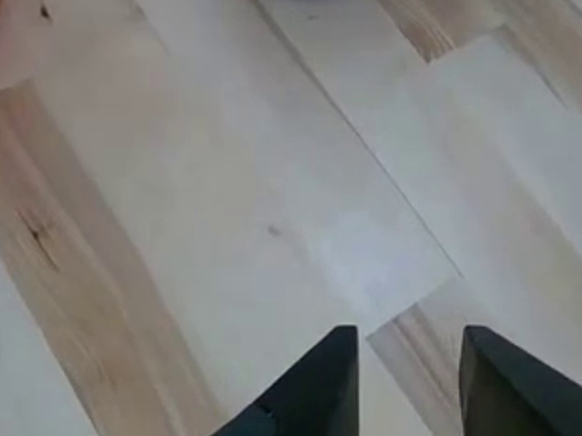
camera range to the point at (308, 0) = 26.2 cm
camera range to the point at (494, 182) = 23.6 cm
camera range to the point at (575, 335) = 21.4 cm
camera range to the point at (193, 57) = 24.9 cm
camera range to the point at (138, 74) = 24.5 cm
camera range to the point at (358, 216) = 22.8 cm
